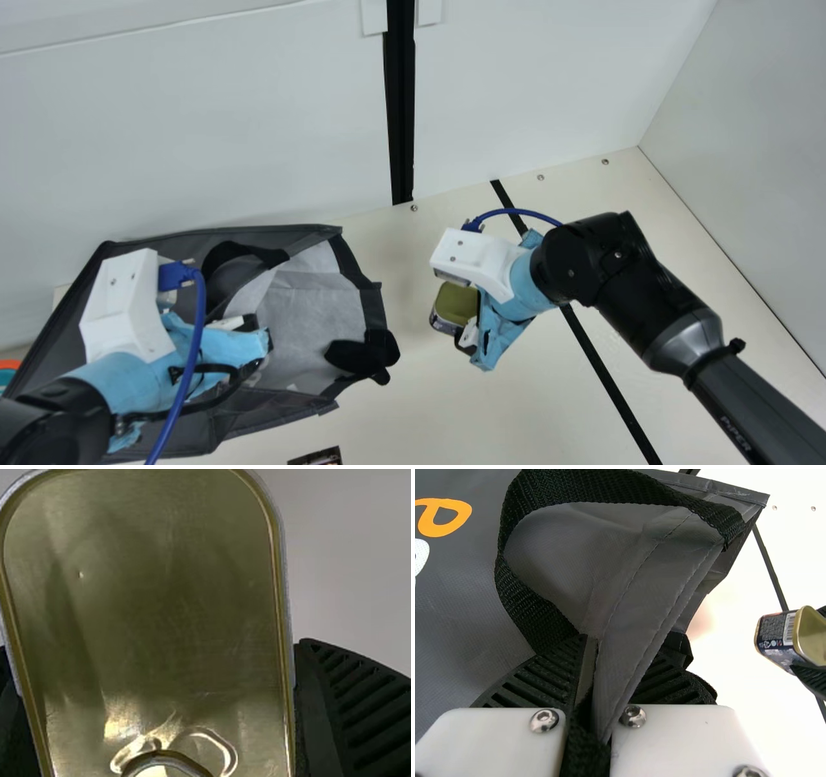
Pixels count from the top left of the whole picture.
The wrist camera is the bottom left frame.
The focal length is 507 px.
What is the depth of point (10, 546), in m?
0.095
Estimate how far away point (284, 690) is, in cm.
10.3
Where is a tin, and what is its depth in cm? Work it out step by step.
Location: (143, 605)
Opposite edges: (18, 691), (290, 660)
Span in pixels = √((290 - 18)² + (691 - 660)²) = 274 px
Physical span ≈ 5.4 cm
Distance = focal length · physical span / span in pixels = 507 · 5.4 / 274 = 10.0 cm
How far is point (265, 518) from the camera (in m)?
0.098
